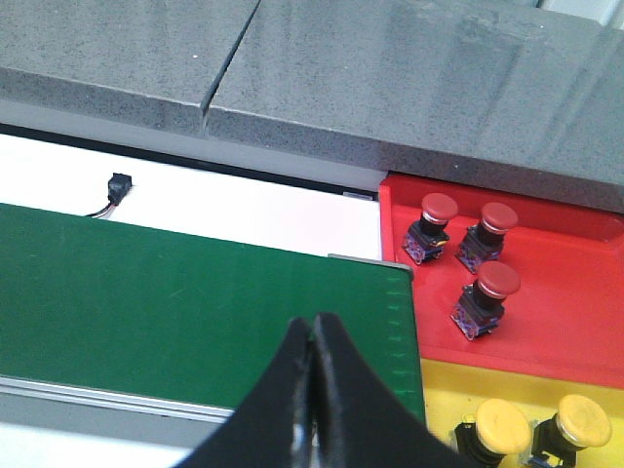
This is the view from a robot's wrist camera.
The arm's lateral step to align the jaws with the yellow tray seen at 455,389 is 12.4cm to the right.
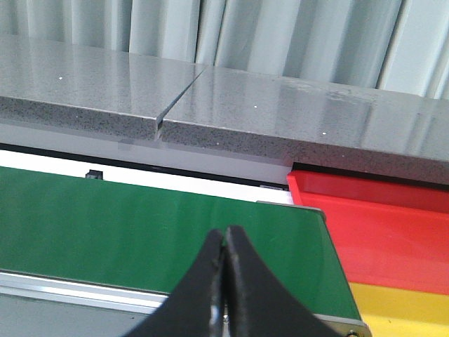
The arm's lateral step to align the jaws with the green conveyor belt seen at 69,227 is 14.0cm to the left.
